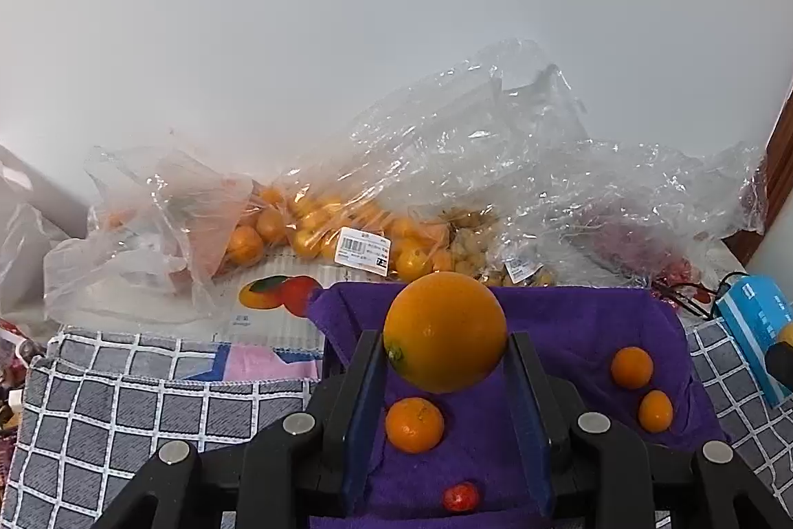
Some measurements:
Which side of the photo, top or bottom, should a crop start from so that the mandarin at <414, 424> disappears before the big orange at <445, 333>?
bottom
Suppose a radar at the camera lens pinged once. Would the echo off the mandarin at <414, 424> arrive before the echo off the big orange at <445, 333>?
no
